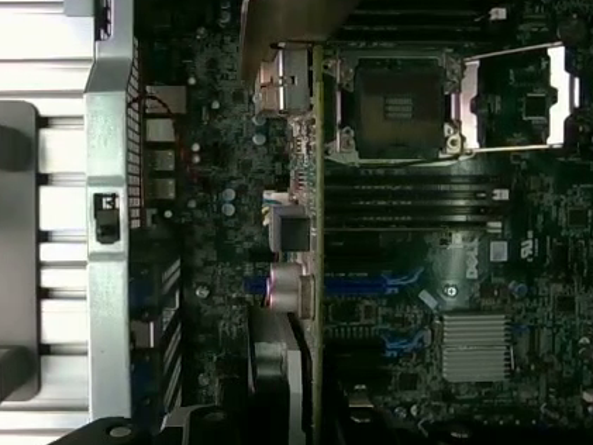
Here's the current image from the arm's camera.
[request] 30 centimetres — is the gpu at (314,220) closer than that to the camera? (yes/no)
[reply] Yes.
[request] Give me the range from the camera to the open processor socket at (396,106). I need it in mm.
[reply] The camera is 369 millimetres from the open processor socket at (396,106).
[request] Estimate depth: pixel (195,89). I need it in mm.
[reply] The camera is 358 millimetres from pixel (195,89).
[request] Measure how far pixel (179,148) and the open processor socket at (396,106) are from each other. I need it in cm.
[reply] Straight line: 14.4 centimetres.
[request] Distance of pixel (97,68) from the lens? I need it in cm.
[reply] I'd say 21.9 centimetres.
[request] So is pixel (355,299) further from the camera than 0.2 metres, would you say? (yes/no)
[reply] Yes.
